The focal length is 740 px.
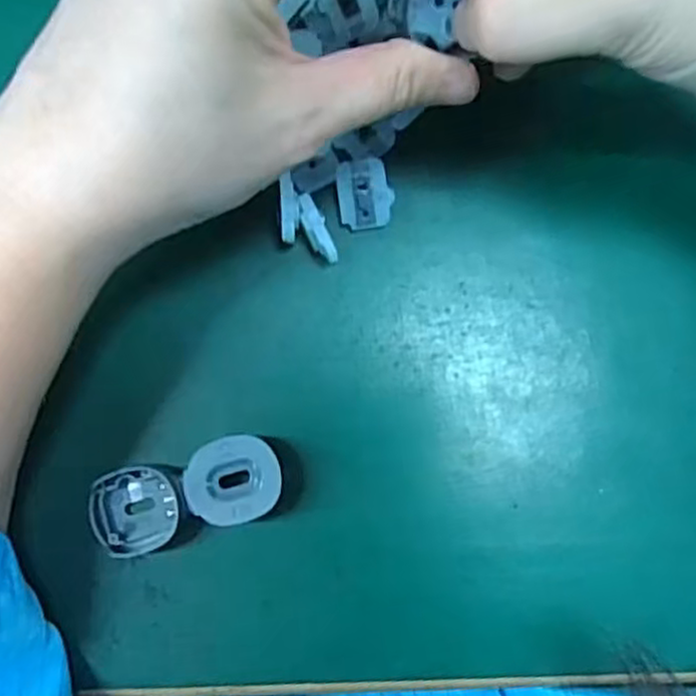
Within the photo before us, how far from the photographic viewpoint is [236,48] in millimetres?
156

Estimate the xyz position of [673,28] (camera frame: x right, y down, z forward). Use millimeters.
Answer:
(70, -68, 159)

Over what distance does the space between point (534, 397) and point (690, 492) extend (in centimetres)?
5.9

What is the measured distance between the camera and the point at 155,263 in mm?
233

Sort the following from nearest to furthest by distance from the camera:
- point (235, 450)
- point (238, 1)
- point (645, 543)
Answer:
point (238, 1), point (235, 450), point (645, 543)

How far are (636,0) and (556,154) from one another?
9.1 cm

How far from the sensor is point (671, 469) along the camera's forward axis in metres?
0.25

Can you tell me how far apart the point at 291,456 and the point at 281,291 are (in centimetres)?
5.3

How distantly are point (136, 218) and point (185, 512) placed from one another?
0.09 m

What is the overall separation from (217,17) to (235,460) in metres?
0.12

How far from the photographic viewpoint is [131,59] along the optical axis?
0.506 ft

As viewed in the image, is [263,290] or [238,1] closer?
[238,1]

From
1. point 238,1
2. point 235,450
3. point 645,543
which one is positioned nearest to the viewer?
point 238,1

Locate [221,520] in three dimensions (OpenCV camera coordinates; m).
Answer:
(-0.037, 0.050, 0.216)

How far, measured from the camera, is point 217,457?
0.719 ft

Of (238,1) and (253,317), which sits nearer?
(238,1)

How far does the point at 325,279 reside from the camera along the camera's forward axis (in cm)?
24.3

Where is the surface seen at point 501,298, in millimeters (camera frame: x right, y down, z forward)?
(53, -17, 254)

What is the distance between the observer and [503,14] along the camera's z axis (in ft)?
0.56

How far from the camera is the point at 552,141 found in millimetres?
246

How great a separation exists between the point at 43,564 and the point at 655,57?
21.8 centimetres

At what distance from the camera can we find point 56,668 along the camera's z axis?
0.21 meters

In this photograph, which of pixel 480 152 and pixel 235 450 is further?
pixel 480 152
